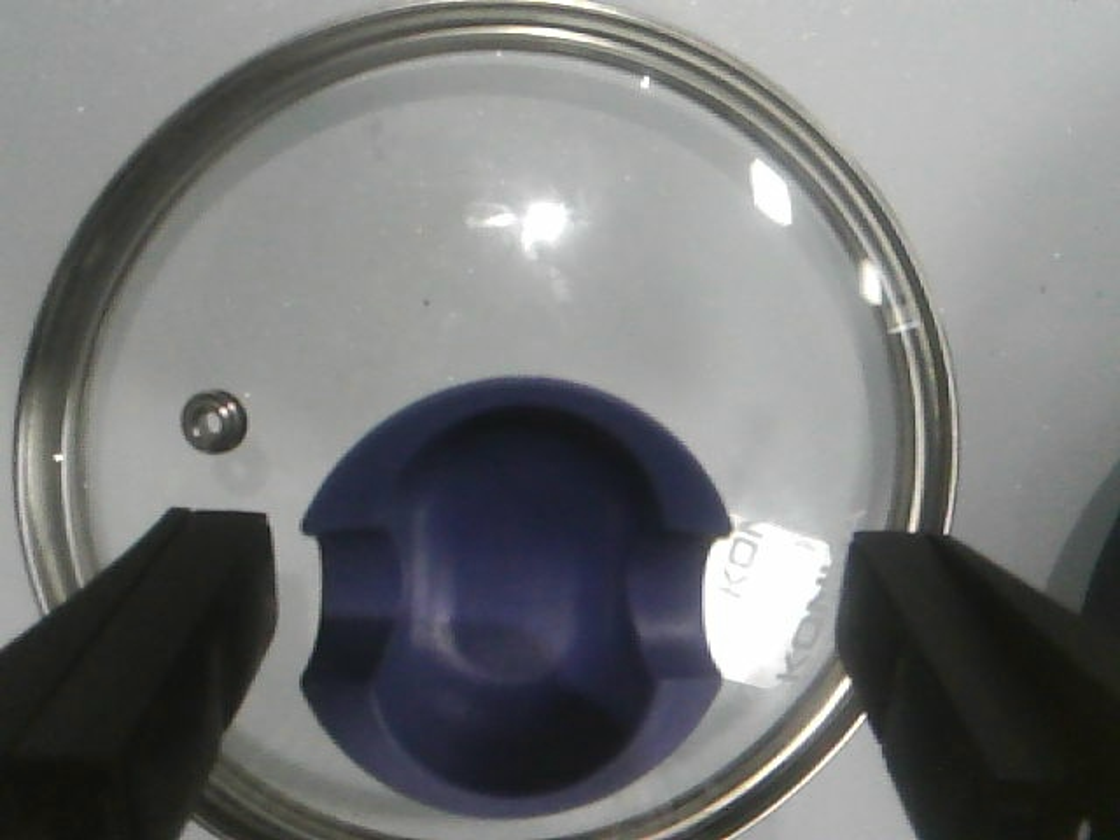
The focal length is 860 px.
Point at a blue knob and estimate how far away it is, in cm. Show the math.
Pixel: (517, 594)
Endpoints: (322, 595), (701, 599)
Size in the image = sqrt((701 - 322)^2 + (599 - 595)^2) = 379 px
Real size: about 5.2 cm
Distance from the camera = focal length * real size / size in the image = 860 * 5.2 / 379 = 11.8 cm
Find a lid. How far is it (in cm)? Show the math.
Pixel: (527, 263)
Endpoints: (16, 420), (954, 420)
Size in the image = 954 - 16 = 938 px
Real size: about 17.8 cm
Distance from the camera = focal length * real size / size in the image = 860 * 17.8 / 938 = 16.3 cm
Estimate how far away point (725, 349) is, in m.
0.173
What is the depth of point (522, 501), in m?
0.122
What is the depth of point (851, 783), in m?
0.192
